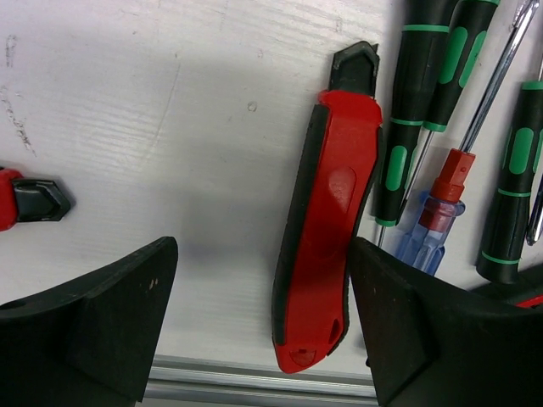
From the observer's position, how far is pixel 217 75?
0.437 ft

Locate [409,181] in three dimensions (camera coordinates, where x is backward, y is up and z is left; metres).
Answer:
(-0.155, 0.013, -0.064)

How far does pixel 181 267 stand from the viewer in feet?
0.545

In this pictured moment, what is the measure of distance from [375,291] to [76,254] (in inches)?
5.42

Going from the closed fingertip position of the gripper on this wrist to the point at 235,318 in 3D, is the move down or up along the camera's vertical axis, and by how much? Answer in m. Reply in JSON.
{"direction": "down", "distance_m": 0.044}

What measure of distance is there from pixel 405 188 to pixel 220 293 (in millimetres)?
106

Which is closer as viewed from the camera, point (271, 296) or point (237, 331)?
point (271, 296)

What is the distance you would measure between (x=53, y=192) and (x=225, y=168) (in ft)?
0.245

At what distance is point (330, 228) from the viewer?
0.464 feet

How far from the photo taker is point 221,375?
0.197m

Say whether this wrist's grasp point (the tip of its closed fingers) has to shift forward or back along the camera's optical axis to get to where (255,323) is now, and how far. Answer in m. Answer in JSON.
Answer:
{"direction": "forward", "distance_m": 0.034}

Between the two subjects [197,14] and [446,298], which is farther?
[197,14]

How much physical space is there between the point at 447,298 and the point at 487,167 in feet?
0.360

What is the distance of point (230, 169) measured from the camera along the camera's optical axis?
14.9cm

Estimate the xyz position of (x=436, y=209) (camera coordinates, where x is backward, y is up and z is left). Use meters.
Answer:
(-0.150, 0.000, -0.074)

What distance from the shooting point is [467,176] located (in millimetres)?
159

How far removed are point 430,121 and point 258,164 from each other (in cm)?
7.7

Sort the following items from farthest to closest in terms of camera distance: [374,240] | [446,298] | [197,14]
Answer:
[374,240] > [197,14] > [446,298]

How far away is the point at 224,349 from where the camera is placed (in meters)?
0.189

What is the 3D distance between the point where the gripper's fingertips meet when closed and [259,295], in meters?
0.040

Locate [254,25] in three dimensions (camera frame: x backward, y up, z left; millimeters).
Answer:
(-127, 71, 7)

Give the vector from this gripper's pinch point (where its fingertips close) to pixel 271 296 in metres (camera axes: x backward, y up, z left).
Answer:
(-0.013, -0.027, -0.005)

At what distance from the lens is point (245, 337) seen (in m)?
0.187

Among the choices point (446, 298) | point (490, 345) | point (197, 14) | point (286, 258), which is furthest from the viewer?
point (286, 258)

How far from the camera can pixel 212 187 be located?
0.496ft

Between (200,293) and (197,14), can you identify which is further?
(200,293)

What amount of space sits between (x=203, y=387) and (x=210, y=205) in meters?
0.119
